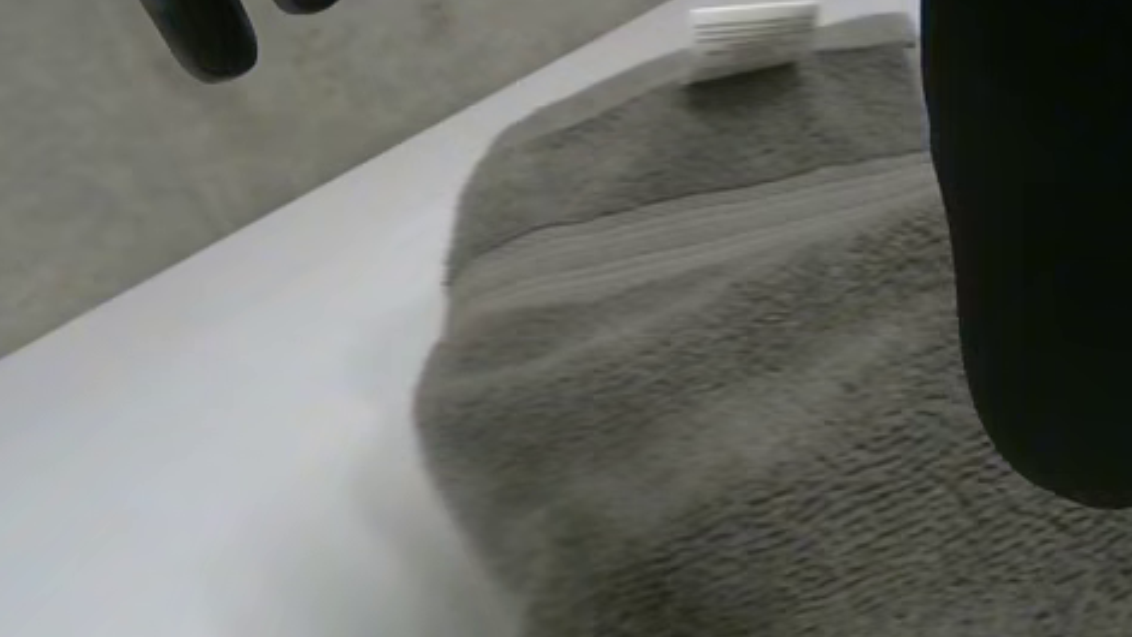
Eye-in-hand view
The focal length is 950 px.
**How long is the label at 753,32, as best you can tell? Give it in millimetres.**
About 46 millimetres

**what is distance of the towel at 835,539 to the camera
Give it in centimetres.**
About 18.9 centimetres

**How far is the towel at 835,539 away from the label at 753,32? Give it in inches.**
About 8.0 inches

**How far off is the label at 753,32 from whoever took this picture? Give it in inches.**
About 13.1 inches

